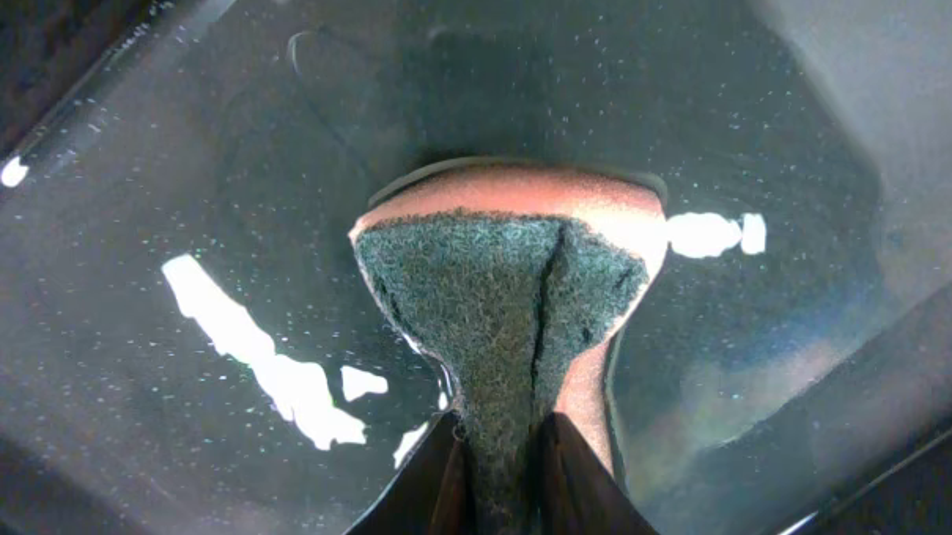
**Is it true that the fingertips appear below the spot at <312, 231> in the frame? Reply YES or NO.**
YES.

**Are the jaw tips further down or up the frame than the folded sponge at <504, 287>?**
Down.

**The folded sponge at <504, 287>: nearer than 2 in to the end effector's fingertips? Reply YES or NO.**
YES.

